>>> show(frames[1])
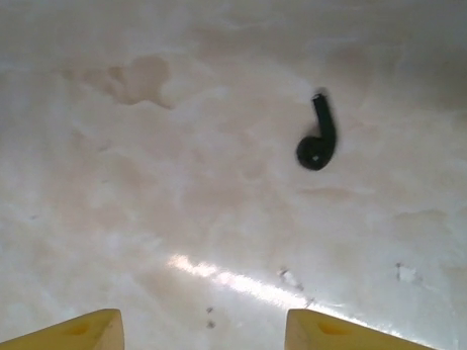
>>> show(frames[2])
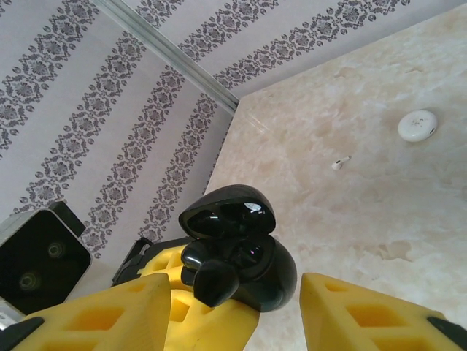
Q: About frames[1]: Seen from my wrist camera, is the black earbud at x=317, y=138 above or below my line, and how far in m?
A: Moving 0.013 m up aligns it.
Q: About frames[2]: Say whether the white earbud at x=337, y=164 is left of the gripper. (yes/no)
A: No.
